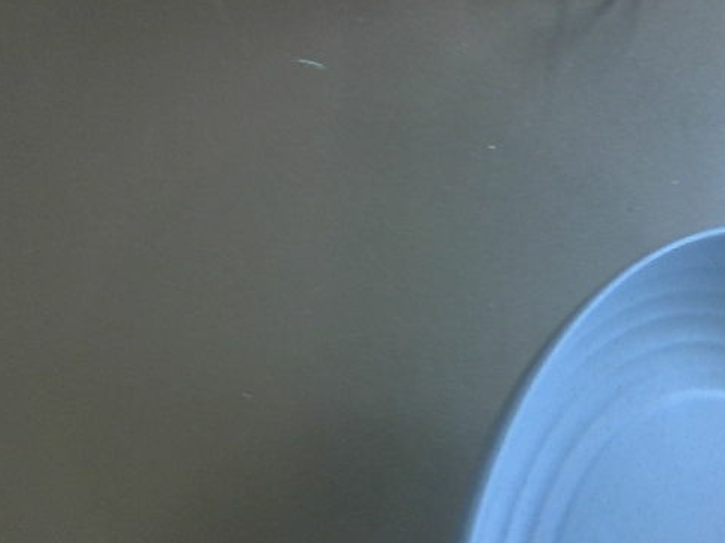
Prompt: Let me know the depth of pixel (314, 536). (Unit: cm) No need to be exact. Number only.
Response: 24

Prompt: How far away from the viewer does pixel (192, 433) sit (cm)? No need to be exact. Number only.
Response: 23

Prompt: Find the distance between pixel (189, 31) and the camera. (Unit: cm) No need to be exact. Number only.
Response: 24

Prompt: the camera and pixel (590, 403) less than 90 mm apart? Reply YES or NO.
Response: NO

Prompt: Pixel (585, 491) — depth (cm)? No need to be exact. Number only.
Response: 19

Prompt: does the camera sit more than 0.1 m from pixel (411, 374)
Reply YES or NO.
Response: YES

